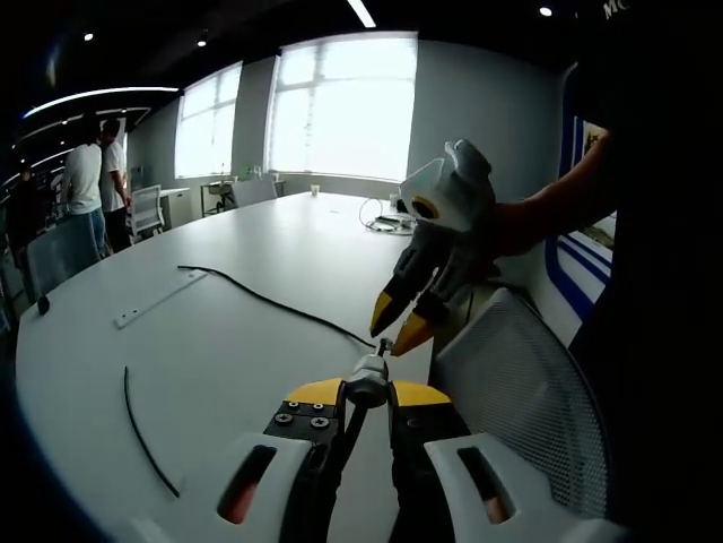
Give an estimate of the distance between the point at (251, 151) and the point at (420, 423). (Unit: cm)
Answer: My estimate is 340.2 centimetres.
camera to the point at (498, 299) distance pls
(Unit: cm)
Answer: About 28.8 centimetres from the camera.
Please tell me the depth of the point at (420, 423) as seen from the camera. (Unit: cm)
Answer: Roughly 7.0 centimetres.
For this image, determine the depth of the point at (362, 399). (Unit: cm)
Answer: I'd estimate 10.5 centimetres.
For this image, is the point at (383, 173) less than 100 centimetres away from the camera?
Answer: nope
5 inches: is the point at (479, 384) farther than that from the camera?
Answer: yep
